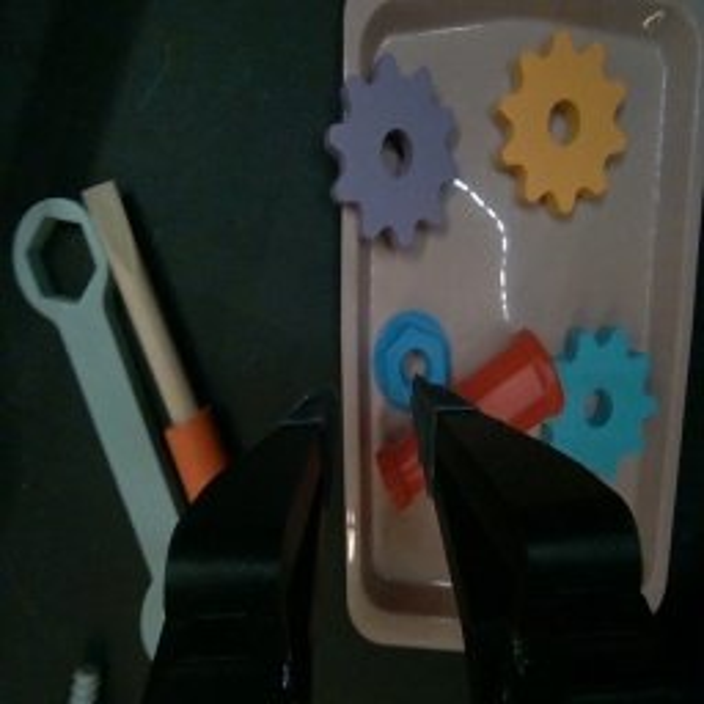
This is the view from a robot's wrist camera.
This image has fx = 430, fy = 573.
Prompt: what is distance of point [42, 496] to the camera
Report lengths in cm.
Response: Roughly 17.0cm

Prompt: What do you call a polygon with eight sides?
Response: An octagon

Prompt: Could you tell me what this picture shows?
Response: A black gripper reaches over a dark surface with a shallow tray of colourful toy gears and other parts, beside a toy wrench and a screwdriver.

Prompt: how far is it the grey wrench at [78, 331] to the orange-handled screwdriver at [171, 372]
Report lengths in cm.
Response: Roughly 3.5cm

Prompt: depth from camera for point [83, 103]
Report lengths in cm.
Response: Roughly 15.1cm

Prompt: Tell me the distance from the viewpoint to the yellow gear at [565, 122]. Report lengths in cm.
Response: Roughly 15.9cm

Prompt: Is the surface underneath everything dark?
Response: Yes, the surface is dark.

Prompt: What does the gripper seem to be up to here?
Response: It seems to be picking up or sorting toy hardware parts.

